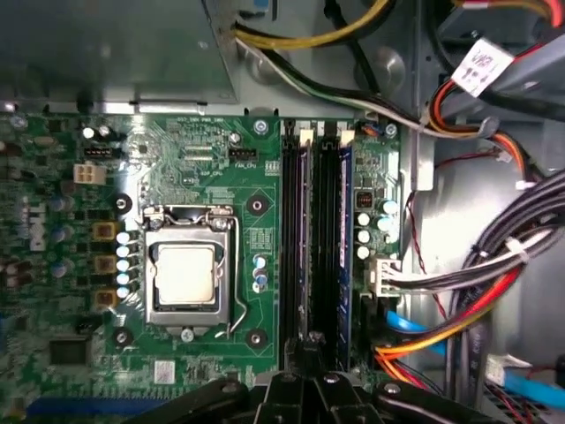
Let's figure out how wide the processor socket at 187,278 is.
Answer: Roughly 0.032 m.
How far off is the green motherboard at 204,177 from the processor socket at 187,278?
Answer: Roughly 0.056 m.
